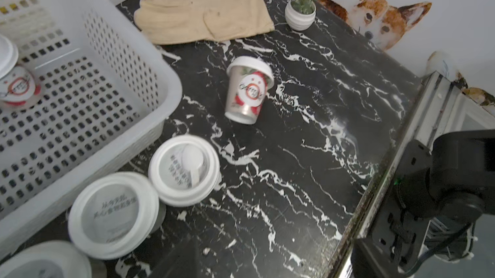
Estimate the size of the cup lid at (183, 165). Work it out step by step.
Physical size ≈ 6.9 cm
Edges: (169, 139), (201, 200)
Apparent size = √((201 - 169)² + (200 - 139)²) = 69 px
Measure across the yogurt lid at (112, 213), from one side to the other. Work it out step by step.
Physical size ≈ 7.0 cm
Edges: (86, 187), (141, 242)
Apparent size = √((141 - 86)² + (242 - 187)²) = 78 px
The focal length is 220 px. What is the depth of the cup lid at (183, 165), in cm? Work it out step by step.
Depth = focal length · physical size / apparent size = 220 · 6.9 / 69 = 22.0 cm
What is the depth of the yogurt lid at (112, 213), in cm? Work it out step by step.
Depth = focal length · physical size / apparent size = 220 · 7.0 / 78 = 19.7 cm
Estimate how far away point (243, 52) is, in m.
0.411
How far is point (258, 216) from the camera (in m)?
0.299
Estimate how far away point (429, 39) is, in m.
0.474
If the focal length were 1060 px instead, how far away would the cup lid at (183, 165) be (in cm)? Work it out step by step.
Depth = focal length · physical size / apparent size = 1060 · 6.9 / 69 = 106.0 cm
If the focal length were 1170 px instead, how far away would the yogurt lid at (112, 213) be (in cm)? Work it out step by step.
Depth = focal length · physical size / apparent size = 1170 · 7.0 / 78 = 105.0 cm
